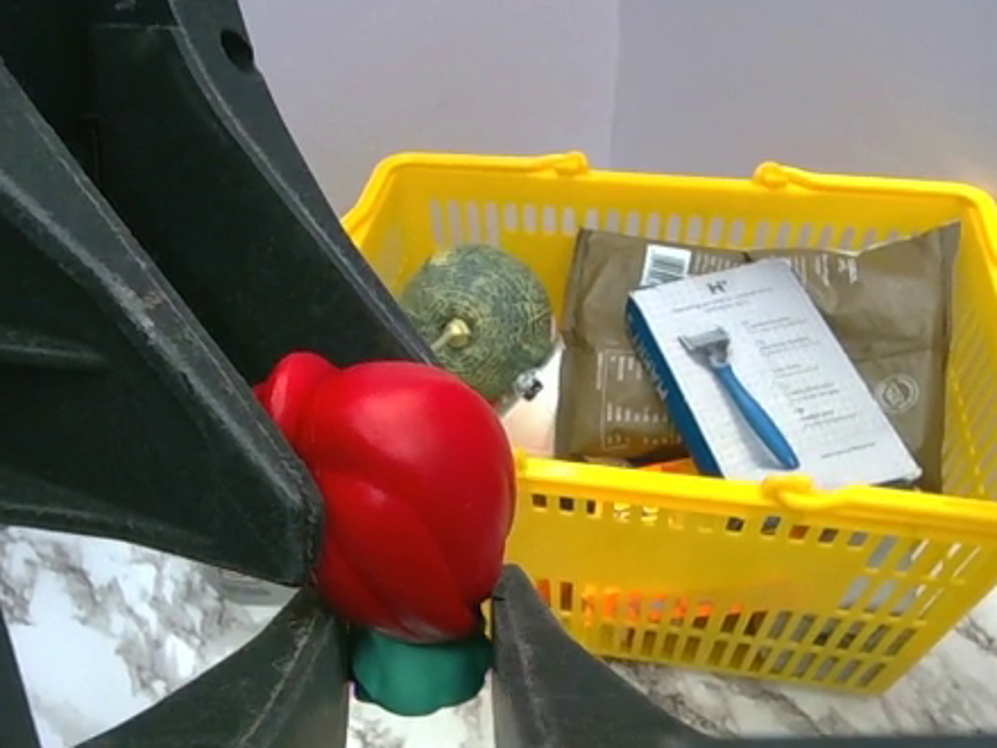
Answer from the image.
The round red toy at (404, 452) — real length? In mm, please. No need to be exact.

39

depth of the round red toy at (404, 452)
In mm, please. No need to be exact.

111

